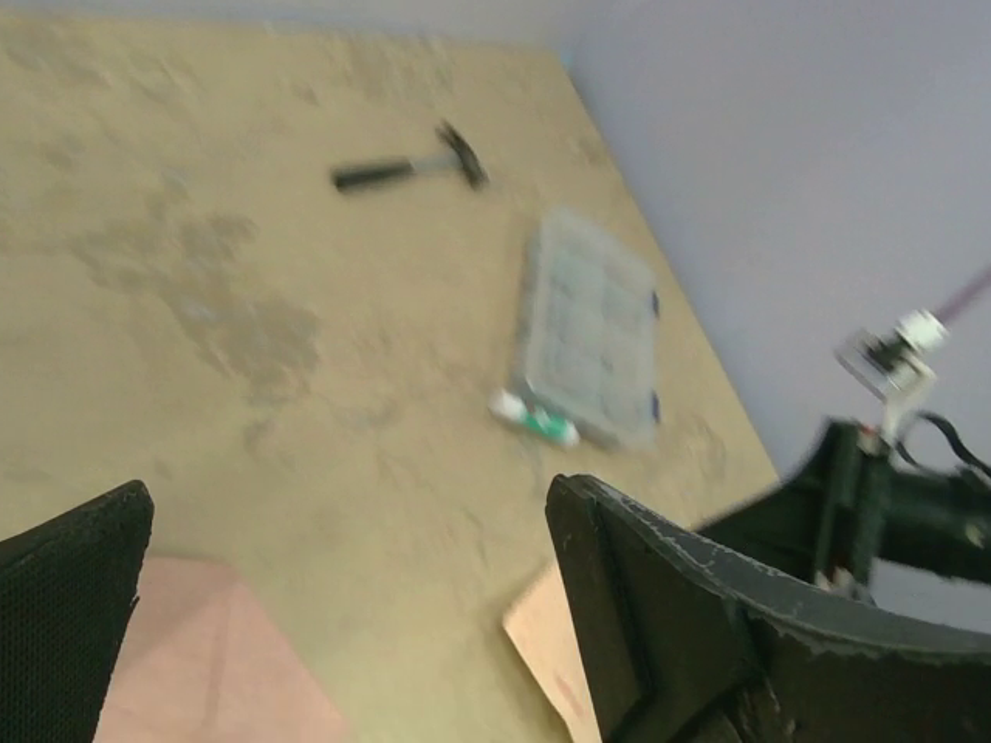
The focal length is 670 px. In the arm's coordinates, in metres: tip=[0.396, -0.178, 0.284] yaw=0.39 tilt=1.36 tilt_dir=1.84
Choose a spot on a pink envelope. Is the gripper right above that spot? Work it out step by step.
Pink envelope: pixel (216, 684)
Spot straight below the gripper: (132, 623)
Offset right in the image ≈ 0.050 m
Offset up in the image ≈ -0.029 m
Image right, in the arm's axes = (cos(yaw), sin(yaw)) = (cos(0.39), sin(0.39)) = (0.925, 0.380)
Image up, in the arm's axes = (-sin(yaw), cos(yaw)) = (-0.380, 0.925)
Move = offset right × image right + offset up × image up = 0.050 × (0.925, 0.380) + (-0.029) × (-0.380, 0.925) = (0.057, -0.008) m
Target = tip + move = (0.396, -0.178) + (0.057, -0.008) = (0.453, -0.186) m
Distance to move = √(0.057² + (-0.008)²) = 0.058 m
Lined up (within 0.02 m)? 0.058 ≥ 0.02, so no
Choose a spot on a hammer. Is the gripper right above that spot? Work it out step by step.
Hammer: pixel (352, 177)
Spot straight below the gripper: (132, 623)
Offset right in the image ≈ 0.105 m
Offset up in the image ≈ 0.350 m
Image right, in the arm's axes = (cos(yaw), sin(yaw)) = (cos(0.39), sin(0.39)) = (0.925, 0.380)
Image up, in the arm's axes = (-sin(yaw), cos(yaw)) = (-0.380, 0.925)
Move = offset right × image right + offset up × image up = 0.105 × (0.925, 0.380) + 0.350 × (-0.380, 0.925) = (-0.036, 0.364) m
Target = tip + move = (0.396, -0.178) + (-0.036, 0.364) = (0.360, 0.186) m
Distance to move = √((-0.036)² + 0.364²) = 0.366 m
Lined up (within 0.02 m)? 0.366 ≥ 0.02, so no
